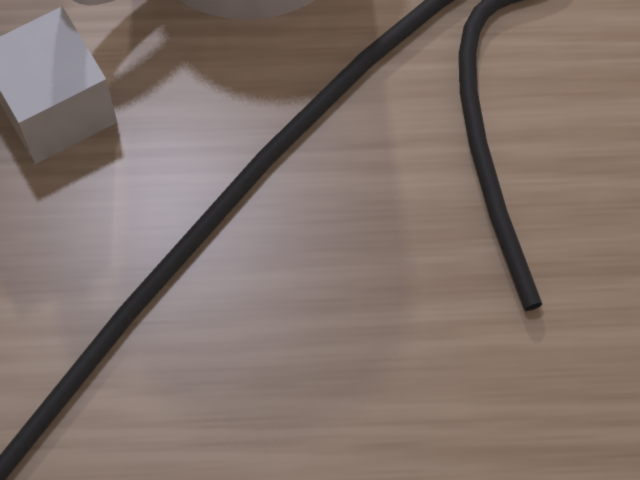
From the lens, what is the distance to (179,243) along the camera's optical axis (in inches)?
18.75

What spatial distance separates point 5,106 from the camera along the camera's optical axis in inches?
19.07

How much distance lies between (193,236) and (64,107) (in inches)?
2.18

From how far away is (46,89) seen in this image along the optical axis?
18.47 inches

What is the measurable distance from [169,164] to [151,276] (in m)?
0.041

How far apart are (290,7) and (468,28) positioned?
5.9cm

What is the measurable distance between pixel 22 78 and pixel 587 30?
18.4cm

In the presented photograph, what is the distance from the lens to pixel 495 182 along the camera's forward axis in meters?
0.484

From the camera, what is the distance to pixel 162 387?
0.465 m

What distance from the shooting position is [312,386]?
0.465m

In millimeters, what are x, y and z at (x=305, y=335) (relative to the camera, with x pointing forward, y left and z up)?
(471, 4, -29)

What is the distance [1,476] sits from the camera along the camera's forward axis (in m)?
0.449

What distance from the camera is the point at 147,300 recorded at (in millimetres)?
470

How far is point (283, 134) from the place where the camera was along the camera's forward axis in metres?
0.490

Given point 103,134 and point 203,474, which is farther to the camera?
point 103,134

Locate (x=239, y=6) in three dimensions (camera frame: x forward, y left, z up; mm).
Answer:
(505, 26, 76)

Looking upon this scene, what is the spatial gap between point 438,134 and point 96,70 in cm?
11.0

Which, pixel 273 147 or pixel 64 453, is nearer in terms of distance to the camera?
pixel 64 453

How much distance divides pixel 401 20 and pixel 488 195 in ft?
0.222

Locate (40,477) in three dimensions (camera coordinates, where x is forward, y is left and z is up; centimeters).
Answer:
(45.4, 8.2, -7.0)
